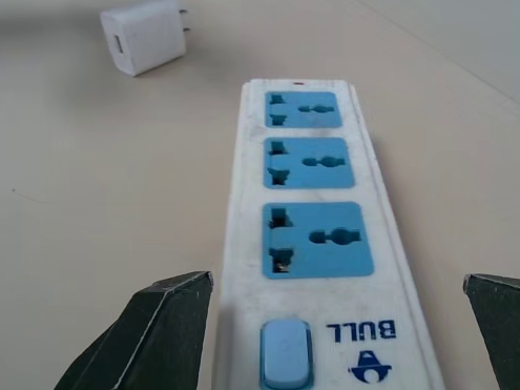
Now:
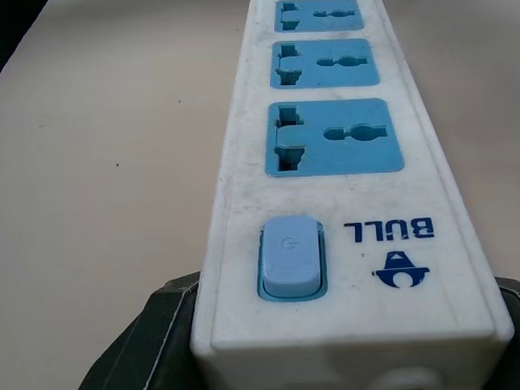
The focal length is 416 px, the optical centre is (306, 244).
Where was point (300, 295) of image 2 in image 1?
moved
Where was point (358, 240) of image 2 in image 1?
moved
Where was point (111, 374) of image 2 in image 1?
on the gripper
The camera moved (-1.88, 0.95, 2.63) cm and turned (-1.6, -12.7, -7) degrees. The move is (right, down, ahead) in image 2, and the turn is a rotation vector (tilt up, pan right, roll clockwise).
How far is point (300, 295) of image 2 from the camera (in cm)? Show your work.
In image 1: it moved, so can't triangulate
Estimated depth ~ 7.1 cm
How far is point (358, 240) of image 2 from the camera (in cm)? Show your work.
In image 1: it moved, so can't triangulate
Estimated depth ~ 7.9 cm
